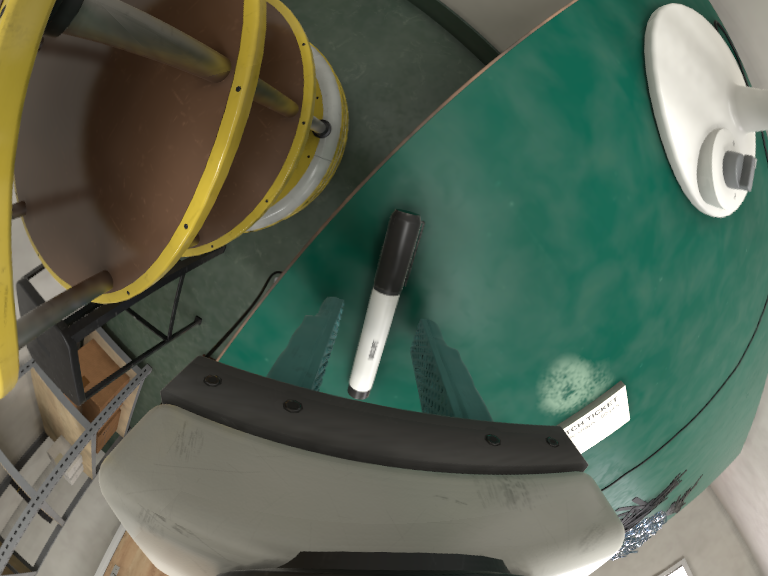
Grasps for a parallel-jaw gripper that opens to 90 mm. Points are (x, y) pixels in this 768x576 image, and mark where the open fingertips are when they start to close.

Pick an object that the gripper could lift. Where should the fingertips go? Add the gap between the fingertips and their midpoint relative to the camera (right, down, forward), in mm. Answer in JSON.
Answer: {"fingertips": [[350, 304], [408, 318]], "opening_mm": 39, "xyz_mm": [-3, 16, 196]}

